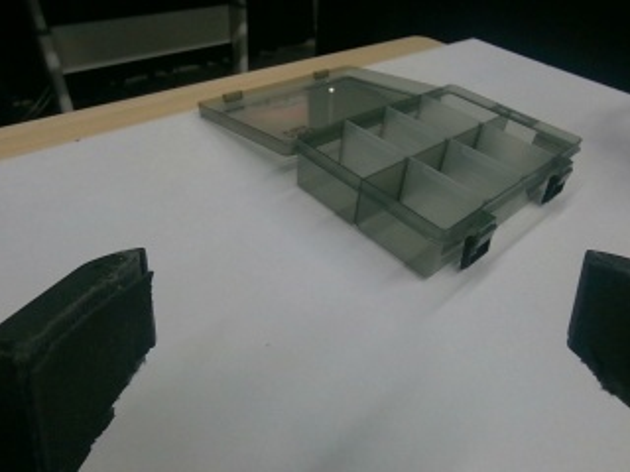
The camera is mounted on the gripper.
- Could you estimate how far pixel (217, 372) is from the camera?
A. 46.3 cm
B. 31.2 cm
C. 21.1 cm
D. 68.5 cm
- C. 21.1 cm
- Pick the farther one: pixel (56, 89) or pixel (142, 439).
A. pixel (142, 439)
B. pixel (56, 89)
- B. pixel (56, 89)
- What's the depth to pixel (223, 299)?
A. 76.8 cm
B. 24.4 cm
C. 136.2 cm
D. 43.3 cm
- B. 24.4 cm
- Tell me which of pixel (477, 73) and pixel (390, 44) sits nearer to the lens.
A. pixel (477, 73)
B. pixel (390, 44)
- A. pixel (477, 73)
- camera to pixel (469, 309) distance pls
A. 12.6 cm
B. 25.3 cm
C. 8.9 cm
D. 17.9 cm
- B. 25.3 cm
